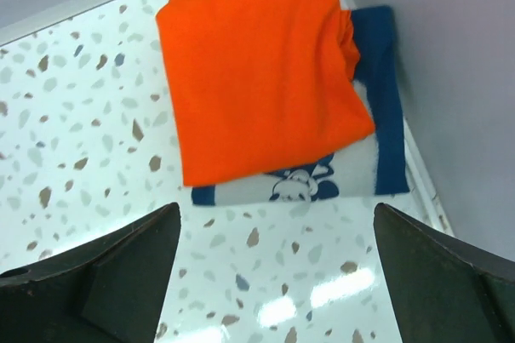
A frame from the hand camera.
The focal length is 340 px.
In the photo, does the orange cloth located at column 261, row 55 appear to the left of the hand? True or false? true
Along the approach direction, how far must the gripper still advance to reach the orange cloth in centimeters? No need to be exact. Number only. 22
